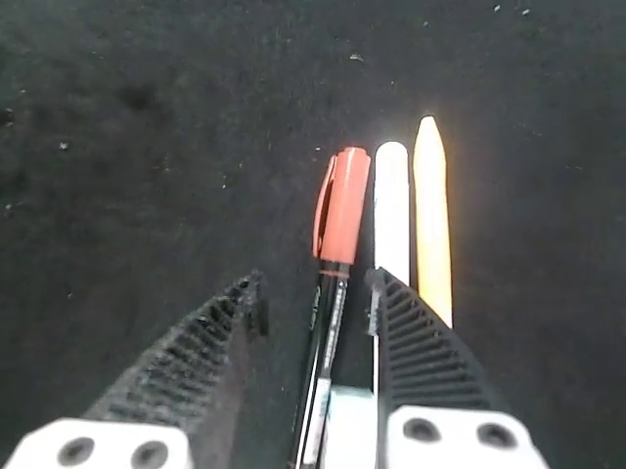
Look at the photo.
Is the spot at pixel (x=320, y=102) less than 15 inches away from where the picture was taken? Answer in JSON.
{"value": true}
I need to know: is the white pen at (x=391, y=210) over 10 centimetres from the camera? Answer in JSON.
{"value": true}
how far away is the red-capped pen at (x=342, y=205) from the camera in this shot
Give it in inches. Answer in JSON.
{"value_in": 6.2}
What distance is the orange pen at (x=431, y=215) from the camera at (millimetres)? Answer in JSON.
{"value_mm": 160}
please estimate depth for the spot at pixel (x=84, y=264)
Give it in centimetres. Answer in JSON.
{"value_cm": 16.2}
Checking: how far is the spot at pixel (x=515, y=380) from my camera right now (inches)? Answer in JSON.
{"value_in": 6.4}
